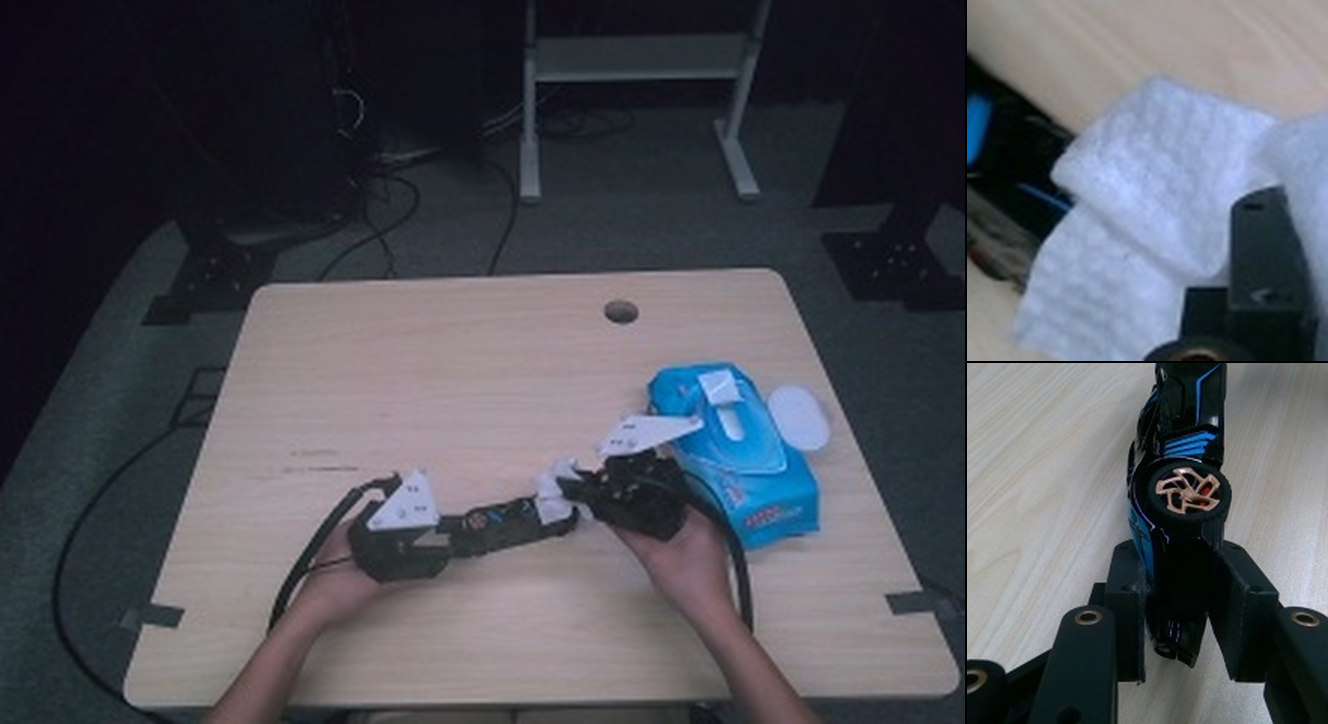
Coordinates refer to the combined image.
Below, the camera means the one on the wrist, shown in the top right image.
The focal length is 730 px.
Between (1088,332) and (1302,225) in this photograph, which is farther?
(1088,332)

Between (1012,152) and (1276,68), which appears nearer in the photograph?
(1012,152)

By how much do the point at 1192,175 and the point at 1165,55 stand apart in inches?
5.19

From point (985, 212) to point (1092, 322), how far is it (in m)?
0.041

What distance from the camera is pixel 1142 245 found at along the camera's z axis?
11.4 cm

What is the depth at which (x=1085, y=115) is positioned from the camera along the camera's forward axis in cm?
23.4

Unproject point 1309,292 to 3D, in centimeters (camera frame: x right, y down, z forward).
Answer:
(1.8, 1.3, 8.0)

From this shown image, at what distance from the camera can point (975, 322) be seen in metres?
0.197

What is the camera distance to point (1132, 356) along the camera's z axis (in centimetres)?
11.9

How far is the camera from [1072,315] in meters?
0.122

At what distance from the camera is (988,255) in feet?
0.590

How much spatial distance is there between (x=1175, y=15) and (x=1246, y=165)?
0.494 ft

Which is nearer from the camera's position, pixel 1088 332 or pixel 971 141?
pixel 1088 332

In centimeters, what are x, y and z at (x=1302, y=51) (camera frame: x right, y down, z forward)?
(5.2, -4.3, 23.7)

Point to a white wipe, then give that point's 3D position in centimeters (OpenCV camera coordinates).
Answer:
[1168, 195], at (0.4, 0.2, 11.8)

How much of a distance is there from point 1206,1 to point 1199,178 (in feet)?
0.503

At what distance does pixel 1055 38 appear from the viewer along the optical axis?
0.259m

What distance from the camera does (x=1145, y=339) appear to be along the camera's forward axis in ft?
0.380
